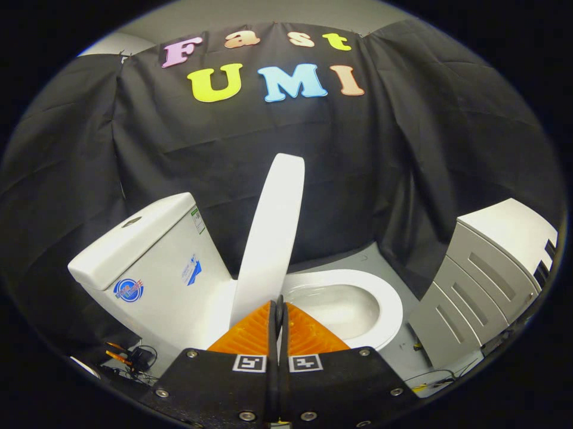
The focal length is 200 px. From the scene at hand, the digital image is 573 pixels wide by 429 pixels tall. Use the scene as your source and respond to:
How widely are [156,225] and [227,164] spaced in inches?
32.57

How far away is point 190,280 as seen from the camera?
0.357 metres

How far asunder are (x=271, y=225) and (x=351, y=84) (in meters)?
1.395

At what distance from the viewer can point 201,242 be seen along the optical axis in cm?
44.7

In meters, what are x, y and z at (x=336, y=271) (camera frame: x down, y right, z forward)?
(0.165, 0.126, 0.462)

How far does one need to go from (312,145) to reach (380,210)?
0.675 m

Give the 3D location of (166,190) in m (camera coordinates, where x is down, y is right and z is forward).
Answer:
(-0.176, -0.724, 1.017)

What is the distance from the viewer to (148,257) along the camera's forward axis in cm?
26.0

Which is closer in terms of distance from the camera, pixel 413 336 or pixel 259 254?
pixel 259 254

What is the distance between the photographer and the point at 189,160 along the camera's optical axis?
100.2 centimetres

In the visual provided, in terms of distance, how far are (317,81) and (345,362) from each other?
1.401 metres

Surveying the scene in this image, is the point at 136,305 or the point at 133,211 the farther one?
the point at 133,211

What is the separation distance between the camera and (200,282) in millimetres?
391

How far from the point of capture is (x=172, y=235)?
1.132ft

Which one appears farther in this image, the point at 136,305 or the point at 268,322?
the point at 136,305

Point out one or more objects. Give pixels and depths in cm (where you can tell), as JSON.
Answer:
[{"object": "white lid", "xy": [276, 226], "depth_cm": 14.4}, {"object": "grey-white cabinet", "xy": [491, 280]}]

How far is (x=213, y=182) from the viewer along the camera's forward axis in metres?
1.062

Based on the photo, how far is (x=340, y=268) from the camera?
3.594ft
